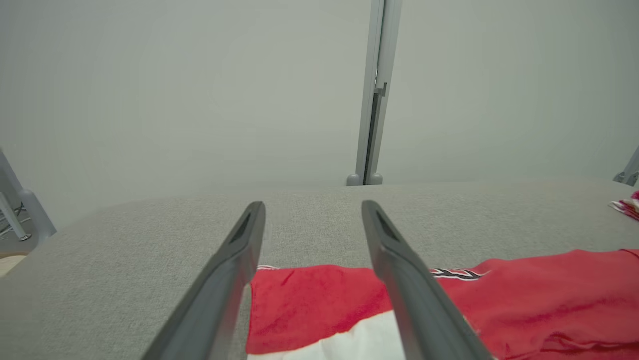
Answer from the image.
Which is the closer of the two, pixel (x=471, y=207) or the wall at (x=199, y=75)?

pixel (x=471, y=207)

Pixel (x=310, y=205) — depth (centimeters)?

about 37 cm

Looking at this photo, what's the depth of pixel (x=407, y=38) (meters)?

about 0.61 m

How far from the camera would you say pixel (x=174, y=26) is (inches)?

about 21 in

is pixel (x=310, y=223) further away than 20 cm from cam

yes

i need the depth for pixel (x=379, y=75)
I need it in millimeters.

about 657 mm

